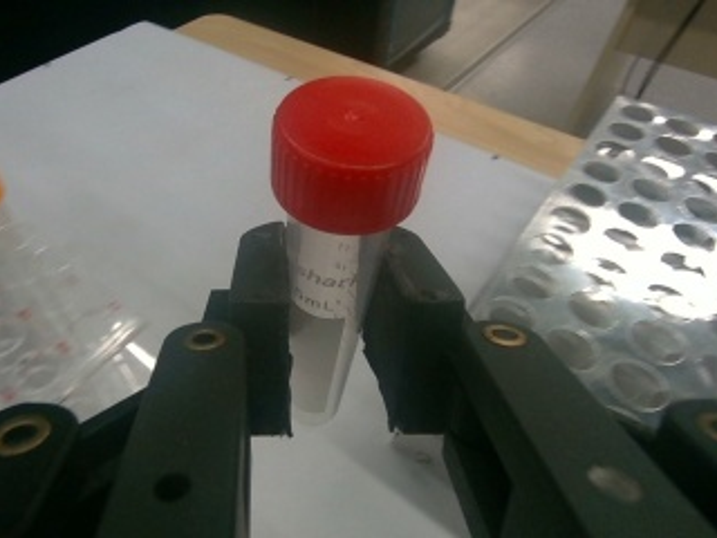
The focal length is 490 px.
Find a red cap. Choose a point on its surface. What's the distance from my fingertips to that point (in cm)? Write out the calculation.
Where the fingertips would meet: at (329, 297), depth ≈ 11.2 cm
Red cap: at (352, 128), depth ≈ 5.7 cm
Forward = object depth - fingertip depth = 5.7 - 11.2 = -5.5 cm
Right of the fingertips ≈ -0.2 cm
Down from the fingertips ≈ -2.3 cm
Straight-line distance = √(forward² + right² + down²) = √((-5.5)² + (-0.2)² + (-2.3)²) = 6.0 cm
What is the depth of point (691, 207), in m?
0.233
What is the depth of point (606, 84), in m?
1.411
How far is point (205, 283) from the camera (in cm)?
29.4
